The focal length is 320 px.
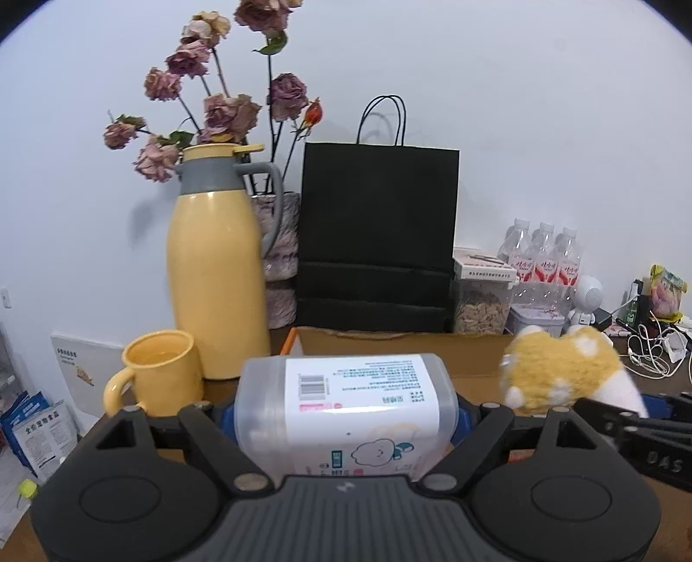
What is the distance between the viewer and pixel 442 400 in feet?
0.350

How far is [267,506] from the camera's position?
0.051 meters

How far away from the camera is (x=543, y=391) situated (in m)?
0.168

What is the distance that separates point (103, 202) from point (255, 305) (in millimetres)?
602

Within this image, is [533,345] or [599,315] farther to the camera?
[599,315]

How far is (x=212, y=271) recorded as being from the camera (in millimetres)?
369

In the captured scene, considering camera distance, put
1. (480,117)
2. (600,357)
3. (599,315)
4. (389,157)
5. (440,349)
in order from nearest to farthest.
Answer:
(600,357) < (440,349) < (389,157) < (480,117) < (599,315)

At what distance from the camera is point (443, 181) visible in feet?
1.497

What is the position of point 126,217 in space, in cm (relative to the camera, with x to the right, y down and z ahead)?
(-54.0, -23.1, 62.8)

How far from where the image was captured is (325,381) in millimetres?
108

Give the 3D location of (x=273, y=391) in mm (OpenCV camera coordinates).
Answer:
(-25, 27, 105)

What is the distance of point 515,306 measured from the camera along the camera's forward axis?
21.99 inches

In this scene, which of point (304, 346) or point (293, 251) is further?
point (293, 251)

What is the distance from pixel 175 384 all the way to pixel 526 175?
704 mm

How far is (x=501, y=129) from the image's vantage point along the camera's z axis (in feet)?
1.676

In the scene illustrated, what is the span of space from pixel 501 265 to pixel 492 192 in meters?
0.188

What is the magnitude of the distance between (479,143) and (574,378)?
532 millimetres
